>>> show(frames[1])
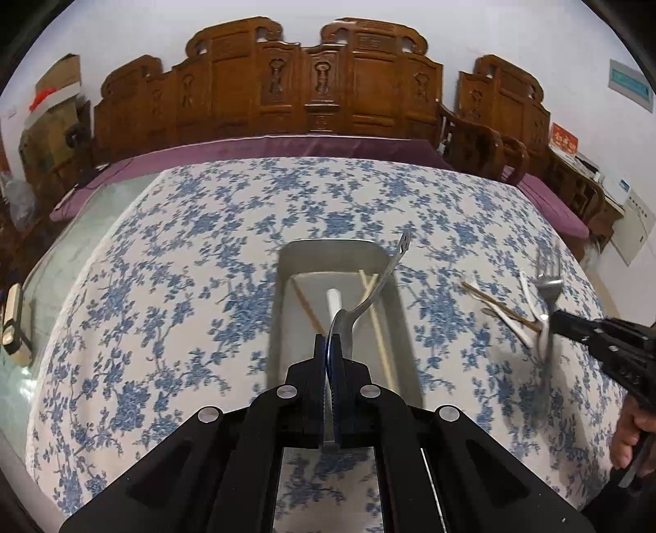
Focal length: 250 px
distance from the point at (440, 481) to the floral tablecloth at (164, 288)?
Estimated: 362 mm.

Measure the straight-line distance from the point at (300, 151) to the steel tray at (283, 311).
About 809 mm apart.

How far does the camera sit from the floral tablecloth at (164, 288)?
The depth is 298 mm.

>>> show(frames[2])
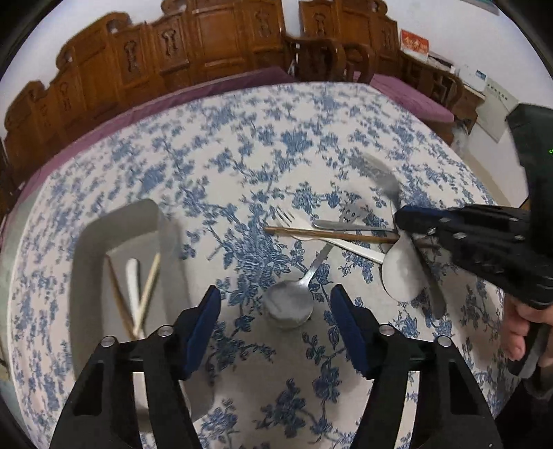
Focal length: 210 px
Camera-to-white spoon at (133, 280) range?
Depth: 182 mm.

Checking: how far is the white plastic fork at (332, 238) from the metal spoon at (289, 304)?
My estimate is 83 mm.

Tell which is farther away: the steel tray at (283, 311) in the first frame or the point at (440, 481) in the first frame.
That would be the steel tray at (283, 311) in the first frame.

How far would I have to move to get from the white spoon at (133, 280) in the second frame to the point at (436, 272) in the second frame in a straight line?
Around 331 mm, point to point.

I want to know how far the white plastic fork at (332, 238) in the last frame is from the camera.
The white plastic fork at (332, 238) in the last frame sits about 214 mm away.

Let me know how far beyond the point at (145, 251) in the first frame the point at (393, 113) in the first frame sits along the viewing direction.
Depth difference is 658 mm.

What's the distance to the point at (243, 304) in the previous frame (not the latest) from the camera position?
Looks like 287 mm.

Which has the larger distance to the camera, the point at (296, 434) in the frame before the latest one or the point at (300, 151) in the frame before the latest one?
The point at (300, 151) in the frame before the latest one, it's more distant.

